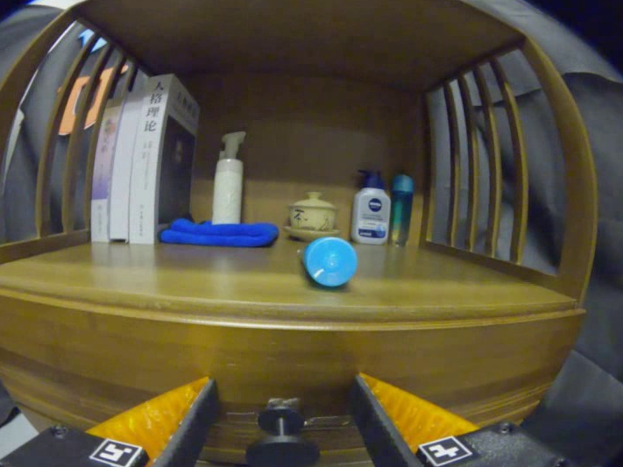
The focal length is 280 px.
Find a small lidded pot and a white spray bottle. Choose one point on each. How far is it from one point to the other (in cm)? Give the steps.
Small lidded pot: pixel (314, 214), depth ≈ 39.8 cm
White spray bottle: pixel (229, 180), depth ≈ 39.7 cm
Offset in the image plane ≈ 14.0 cm
Depth offset = 39.8 - 39.7 = 0.1 cm
Straight-line distance = √(offset in the image plane² + depth offset²) = √(14.0² + 0.1²) = 14.0 cm
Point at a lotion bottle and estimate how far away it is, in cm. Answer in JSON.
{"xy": [371, 209], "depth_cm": 43.2}
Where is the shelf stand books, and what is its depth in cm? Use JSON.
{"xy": [148, 161], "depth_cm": 28.6}
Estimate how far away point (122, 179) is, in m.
0.291
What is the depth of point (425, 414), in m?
0.093
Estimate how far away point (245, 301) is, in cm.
13.4
